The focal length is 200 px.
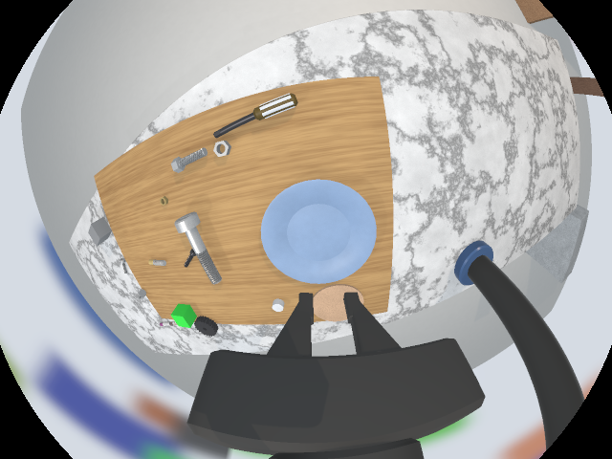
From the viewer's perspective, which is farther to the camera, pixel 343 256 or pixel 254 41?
pixel 254 41

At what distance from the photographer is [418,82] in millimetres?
187

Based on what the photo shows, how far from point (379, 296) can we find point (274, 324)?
208 millimetres

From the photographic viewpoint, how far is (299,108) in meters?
0.213

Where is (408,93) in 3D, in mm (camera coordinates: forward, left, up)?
(195, -131, 173)

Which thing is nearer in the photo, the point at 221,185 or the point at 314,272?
the point at 221,185

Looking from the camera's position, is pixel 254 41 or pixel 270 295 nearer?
pixel 270 295

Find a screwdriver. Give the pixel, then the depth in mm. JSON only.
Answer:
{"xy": [262, 112], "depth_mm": 202}

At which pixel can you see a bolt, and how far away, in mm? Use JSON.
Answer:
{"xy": [198, 244], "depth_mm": 269}

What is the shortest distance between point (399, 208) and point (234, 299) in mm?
318

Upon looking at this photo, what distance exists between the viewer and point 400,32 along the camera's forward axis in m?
0.156

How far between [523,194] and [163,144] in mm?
641

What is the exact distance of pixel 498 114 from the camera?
18.2 centimetres

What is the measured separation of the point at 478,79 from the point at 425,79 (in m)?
0.109

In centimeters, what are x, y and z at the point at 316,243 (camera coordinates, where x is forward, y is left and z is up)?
(28.4, -1.5, -1.9)

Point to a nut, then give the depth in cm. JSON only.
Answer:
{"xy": [218, 145], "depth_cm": 22.8}

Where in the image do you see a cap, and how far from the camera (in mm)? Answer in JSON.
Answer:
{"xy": [278, 305], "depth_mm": 328}

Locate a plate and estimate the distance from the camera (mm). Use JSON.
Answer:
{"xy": [318, 231], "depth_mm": 276}

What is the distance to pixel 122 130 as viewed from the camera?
37.85 inches

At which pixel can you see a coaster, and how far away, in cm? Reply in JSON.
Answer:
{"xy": [333, 301], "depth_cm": 33.1}

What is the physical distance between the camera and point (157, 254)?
1.034 feet

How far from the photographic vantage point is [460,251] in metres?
0.287

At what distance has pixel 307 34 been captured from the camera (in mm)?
170
